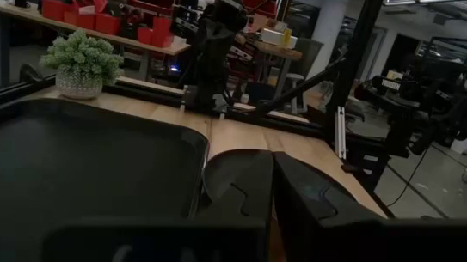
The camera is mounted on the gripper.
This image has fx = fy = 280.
Should you shift left or right to be lined up with the tray at 78,161? Format: JSON
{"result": "left"}
Advance the TCP 0.17m along its approach direction: would it remain short of the tray at 78,161? Format: JSON
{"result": true}
